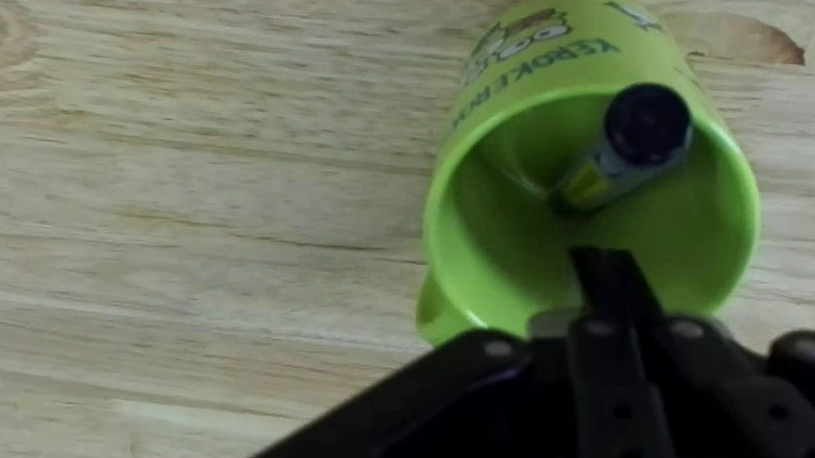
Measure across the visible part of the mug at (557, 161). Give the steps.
Actual size ≈ 7.3 cm
Edge pixels: (433, 173), (738, 144)
Apparent size = sqrt((738 - 433)^2 + (173 - 144)^2) = 306 px
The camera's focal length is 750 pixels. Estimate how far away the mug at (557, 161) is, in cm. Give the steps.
Depth = focal length * actual size / apparent size = 750 * 7.3 / 306 = 17.9 cm
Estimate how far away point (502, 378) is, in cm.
11.4
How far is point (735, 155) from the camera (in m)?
0.18
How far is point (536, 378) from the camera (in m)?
0.12
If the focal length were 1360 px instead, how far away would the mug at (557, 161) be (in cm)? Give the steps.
Depth = focal length * actual size / apparent size = 1360 * 7.3 / 306 = 32.4 cm
